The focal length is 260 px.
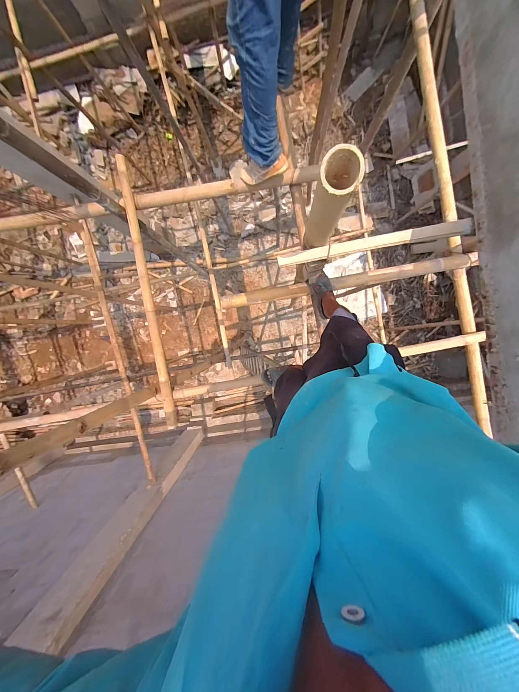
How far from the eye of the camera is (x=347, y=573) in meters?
0.157

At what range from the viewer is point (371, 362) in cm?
47.0

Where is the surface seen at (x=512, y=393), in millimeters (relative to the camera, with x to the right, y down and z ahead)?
(591, 110, 609)

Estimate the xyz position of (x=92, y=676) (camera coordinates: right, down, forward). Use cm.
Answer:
(-17.4, 34.4, 27.1)

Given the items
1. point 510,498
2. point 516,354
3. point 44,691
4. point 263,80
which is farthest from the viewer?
point 263,80

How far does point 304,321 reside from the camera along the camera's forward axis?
2.890m

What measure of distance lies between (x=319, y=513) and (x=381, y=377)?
0.264m

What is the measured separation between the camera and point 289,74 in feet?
4.035

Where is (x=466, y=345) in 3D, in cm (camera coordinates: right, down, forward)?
(105.9, -0.1, 132.9)

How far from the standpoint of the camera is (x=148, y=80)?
1905 millimetres

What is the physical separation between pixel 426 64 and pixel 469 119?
118.1 cm

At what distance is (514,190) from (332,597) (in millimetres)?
745

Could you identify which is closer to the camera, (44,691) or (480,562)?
(480,562)

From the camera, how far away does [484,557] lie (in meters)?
0.135

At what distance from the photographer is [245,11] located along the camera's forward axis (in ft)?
2.578

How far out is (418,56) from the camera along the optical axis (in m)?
1.336

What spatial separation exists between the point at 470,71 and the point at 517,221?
36.6cm

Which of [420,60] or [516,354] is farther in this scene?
[420,60]

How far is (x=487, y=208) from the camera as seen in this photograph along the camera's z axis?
58.7 cm

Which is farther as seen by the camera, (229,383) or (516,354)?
(229,383)

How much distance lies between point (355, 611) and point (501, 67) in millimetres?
878

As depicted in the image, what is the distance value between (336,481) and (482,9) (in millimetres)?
937

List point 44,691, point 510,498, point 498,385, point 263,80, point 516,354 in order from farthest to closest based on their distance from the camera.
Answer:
point 263,80
point 498,385
point 516,354
point 44,691
point 510,498
